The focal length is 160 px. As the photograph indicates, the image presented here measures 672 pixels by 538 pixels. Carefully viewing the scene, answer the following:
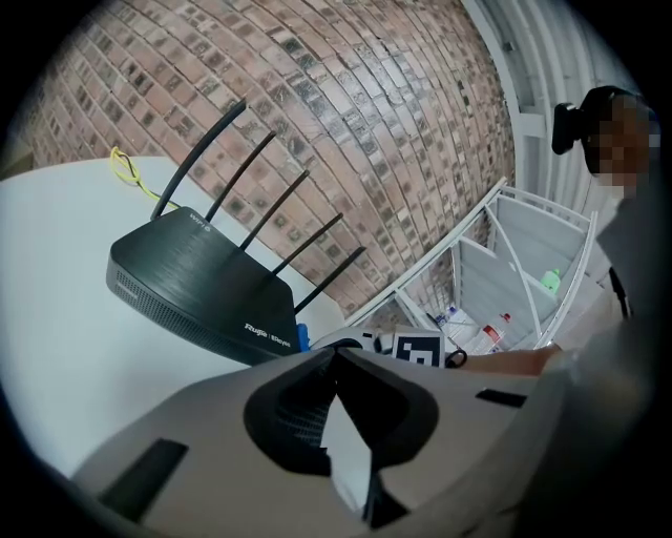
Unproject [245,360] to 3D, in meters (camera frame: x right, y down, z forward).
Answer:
(-0.111, 0.116, 0.162)

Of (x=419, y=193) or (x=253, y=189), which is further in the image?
(x=419, y=193)

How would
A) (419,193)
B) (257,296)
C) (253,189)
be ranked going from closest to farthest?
(257,296) → (253,189) → (419,193)

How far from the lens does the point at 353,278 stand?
0.69 meters

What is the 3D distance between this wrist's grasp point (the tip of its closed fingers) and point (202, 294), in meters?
0.15

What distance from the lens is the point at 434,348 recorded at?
0.16 meters

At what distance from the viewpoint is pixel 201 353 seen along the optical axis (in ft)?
0.42

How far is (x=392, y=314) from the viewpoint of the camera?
0.97m

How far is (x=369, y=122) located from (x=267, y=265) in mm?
534

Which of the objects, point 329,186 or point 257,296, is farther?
point 329,186

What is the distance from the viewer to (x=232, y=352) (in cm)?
14.9

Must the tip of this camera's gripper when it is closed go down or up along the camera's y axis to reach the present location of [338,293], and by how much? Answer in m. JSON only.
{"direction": "down", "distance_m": 0.069}

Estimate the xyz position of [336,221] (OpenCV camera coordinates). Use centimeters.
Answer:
(0.1, -9.4, 31.8)

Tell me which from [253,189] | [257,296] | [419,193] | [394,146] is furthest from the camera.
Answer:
[419,193]

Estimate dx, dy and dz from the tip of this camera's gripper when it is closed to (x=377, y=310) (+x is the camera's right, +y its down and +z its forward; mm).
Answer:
(233, 201, 775)

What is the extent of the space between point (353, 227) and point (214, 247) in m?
0.45

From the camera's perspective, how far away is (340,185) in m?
0.47

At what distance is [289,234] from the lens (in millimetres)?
502

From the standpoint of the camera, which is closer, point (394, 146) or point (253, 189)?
point (253, 189)

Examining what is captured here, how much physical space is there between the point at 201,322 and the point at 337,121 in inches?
21.61

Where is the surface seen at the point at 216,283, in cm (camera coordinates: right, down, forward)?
(-14.5, 2.0, 16.7)

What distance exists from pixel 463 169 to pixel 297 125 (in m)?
0.76

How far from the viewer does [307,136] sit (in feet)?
1.20

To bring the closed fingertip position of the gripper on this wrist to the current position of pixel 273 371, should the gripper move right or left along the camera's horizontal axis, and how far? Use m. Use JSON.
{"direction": "left", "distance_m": 0.037}

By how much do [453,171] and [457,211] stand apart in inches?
8.69

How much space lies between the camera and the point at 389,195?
0.54m

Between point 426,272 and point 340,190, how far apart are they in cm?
69.9
